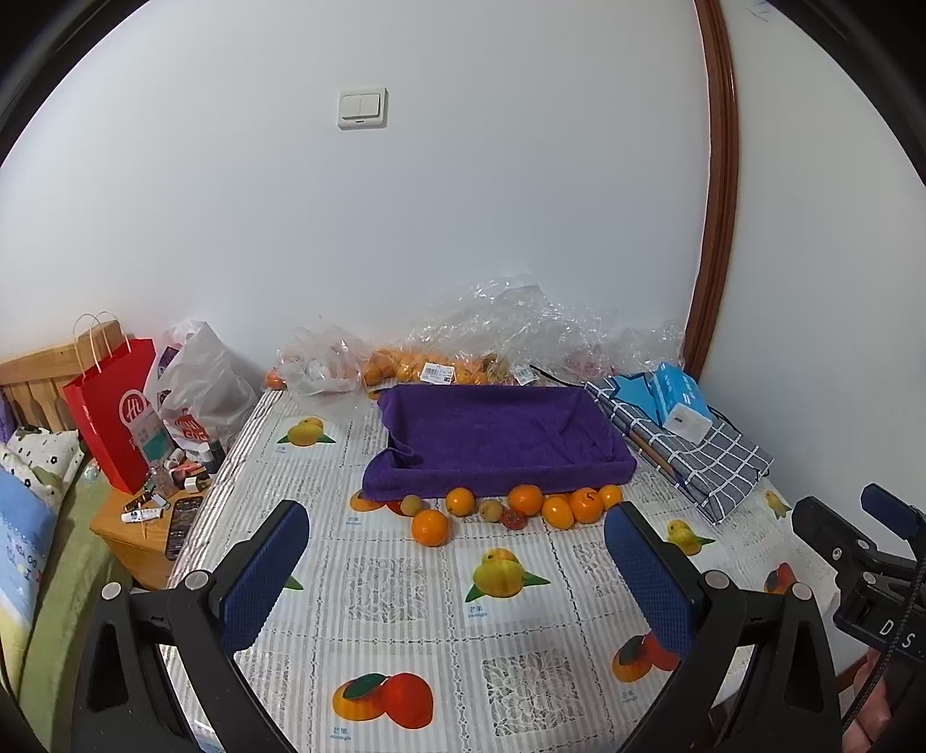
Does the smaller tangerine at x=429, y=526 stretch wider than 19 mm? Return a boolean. True
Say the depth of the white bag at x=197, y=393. Around 534 mm
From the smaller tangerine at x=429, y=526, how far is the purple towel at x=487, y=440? Around 196 mm
